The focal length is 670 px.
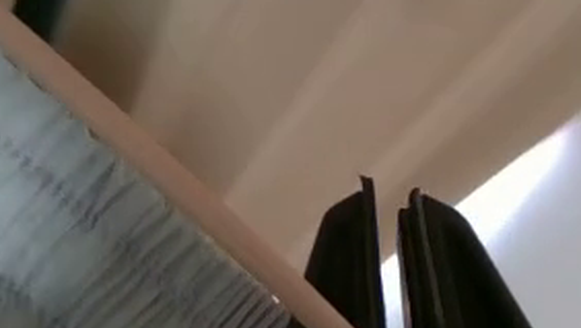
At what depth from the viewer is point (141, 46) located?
78.6 centimetres

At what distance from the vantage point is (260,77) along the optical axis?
0.88 meters

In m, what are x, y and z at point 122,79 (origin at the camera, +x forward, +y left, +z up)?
(0.831, 0.195, 0.096)

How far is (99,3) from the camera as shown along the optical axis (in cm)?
72.2

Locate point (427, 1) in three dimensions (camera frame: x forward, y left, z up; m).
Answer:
(0.806, -0.162, 0.188)

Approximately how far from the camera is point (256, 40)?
808mm

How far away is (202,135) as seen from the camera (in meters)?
0.96

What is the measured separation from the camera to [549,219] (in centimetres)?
100.6

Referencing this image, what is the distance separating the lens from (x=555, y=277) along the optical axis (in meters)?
0.99

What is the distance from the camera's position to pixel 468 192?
120.1cm

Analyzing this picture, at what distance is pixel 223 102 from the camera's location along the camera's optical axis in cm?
90.5

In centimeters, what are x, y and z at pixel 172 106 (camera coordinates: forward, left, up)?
(89.2, 14.8, 7.0)
